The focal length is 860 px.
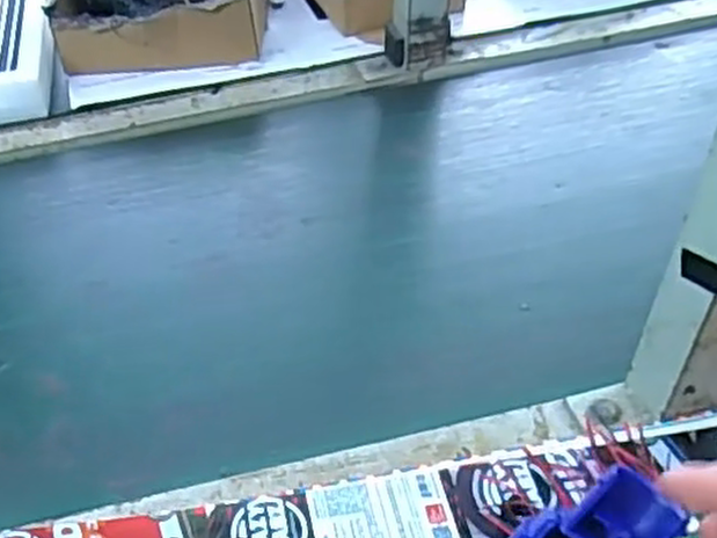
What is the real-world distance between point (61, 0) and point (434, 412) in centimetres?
60.5

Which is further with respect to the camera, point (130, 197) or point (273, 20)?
point (273, 20)

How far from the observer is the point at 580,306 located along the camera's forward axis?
63.6 cm

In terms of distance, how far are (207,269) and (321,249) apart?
93 millimetres

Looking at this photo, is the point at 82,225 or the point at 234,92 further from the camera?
the point at 234,92

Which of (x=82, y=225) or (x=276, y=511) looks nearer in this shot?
(x=276, y=511)

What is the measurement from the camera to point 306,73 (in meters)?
0.87

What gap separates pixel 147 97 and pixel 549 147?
38.7 cm

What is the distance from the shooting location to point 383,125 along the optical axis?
82.7 cm

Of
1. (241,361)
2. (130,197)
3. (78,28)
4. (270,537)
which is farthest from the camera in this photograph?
(78,28)

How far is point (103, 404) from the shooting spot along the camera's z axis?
56.7 centimetres

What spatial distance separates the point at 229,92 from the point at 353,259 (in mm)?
268

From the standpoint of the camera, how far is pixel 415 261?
689 millimetres

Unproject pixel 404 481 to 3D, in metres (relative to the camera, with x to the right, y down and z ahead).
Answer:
(0.025, 0.125, 0.508)

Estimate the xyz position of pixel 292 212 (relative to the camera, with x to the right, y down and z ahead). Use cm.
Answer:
(-5.9, -4.7, 72.9)

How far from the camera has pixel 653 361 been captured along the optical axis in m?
0.54

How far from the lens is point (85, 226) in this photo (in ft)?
2.37

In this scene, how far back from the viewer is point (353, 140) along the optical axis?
809 mm

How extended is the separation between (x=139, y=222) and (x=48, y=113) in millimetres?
188

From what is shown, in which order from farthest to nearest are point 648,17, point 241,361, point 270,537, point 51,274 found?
point 648,17 → point 51,274 → point 241,361 → point 270,537

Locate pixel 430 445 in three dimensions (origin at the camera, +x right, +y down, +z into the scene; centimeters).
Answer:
(4.3, 11.1, 54.4)

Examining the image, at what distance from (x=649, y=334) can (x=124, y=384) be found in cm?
34.1

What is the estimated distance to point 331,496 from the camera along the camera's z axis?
49.9 cm
